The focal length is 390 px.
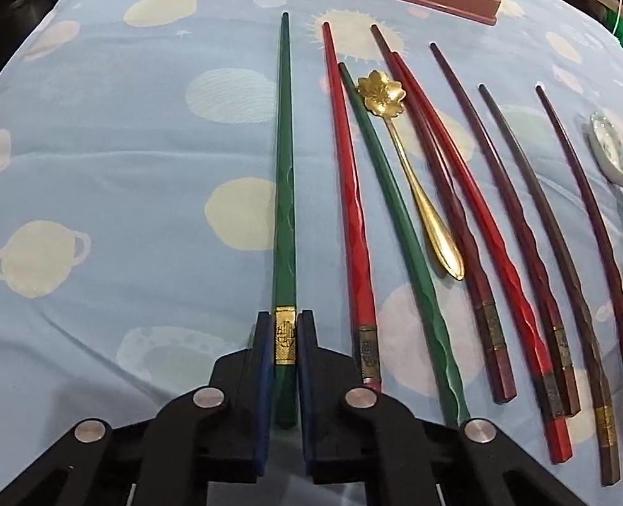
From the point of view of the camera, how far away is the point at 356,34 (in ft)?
0.751

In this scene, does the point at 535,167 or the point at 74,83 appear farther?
the point at 535,167

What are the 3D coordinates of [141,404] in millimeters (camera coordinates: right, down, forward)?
(-54, 50, 111)

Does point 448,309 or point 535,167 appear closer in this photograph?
point 448,309

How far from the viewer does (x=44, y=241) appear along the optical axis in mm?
129

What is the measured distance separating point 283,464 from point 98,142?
15.5cm

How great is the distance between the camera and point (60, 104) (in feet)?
0.538

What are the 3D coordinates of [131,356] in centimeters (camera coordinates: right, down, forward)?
(-5.9, 3.6, 11.7)

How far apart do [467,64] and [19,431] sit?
1.049 feet

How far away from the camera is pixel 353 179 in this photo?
0.533 ft

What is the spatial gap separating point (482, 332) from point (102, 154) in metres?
0.179

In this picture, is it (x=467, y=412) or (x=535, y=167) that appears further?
(x=535, y=167)

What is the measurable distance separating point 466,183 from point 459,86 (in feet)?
0.264

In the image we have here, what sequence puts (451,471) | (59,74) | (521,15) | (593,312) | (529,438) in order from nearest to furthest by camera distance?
(451,471) < (529,438) < (593,312) < (59,74) < (521,15)

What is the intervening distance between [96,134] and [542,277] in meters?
0.219

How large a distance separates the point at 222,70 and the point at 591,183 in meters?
0.237

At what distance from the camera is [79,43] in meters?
0.191

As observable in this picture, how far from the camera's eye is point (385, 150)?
0.180 m

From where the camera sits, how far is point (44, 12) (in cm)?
37.7

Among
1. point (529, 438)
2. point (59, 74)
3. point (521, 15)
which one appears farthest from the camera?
point (521, 15)

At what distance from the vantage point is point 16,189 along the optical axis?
0.137 metres

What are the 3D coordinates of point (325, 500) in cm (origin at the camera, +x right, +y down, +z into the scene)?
(0.6, 7.9, 10.6)

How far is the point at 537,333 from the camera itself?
5.57 inches
